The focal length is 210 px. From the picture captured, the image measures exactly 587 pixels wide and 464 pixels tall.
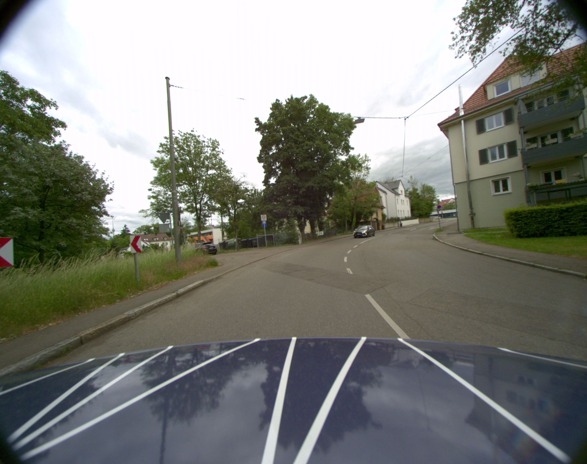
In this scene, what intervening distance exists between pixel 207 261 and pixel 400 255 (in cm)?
1021

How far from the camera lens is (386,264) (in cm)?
924

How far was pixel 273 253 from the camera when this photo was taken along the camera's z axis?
47.0 feet

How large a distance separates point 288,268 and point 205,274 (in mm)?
3417

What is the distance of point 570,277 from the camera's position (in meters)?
5.65

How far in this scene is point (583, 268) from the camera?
6.26 metres

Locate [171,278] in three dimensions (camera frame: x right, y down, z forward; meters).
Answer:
(-4.33, 1.56, 7.24)

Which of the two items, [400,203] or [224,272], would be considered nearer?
[224,272]

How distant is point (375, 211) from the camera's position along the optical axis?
129 feet

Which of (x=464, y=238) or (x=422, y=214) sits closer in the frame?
(x=464, y=238)

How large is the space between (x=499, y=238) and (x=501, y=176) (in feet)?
31.1

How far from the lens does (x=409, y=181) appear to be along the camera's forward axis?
2637 inches

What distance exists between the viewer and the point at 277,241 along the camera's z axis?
75.5 feet

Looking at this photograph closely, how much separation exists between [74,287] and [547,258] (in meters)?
15.4

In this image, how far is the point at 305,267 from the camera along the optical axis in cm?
937

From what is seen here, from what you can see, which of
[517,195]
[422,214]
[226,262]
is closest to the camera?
[226,262]

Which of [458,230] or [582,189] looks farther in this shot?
[458,230]

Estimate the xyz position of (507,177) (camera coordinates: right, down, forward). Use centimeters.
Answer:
(1885, -501, 1827)

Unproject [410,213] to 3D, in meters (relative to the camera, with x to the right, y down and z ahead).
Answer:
(33.61, -6.07, 59.88)

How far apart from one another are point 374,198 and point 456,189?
15.7 metres

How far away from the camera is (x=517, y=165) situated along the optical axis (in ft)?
58.1

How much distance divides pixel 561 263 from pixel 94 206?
64.2 ft

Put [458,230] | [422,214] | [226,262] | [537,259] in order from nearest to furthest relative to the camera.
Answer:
1. [537,259]
2. [226,262]
3. [458,230]
4. [422,214]
